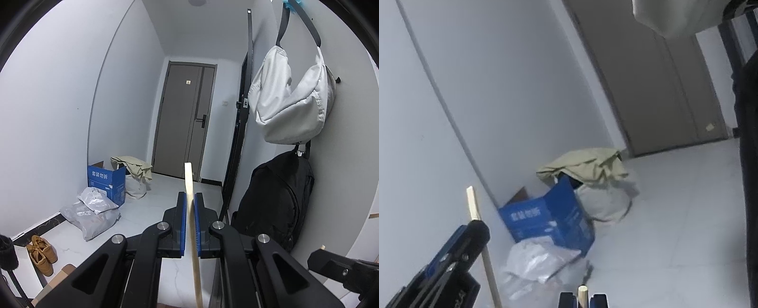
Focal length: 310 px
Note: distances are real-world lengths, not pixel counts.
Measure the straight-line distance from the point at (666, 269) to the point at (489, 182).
0.85m.
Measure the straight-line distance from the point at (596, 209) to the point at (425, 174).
0.83m.
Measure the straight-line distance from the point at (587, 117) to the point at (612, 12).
0.82m.
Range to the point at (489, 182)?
1.38m.
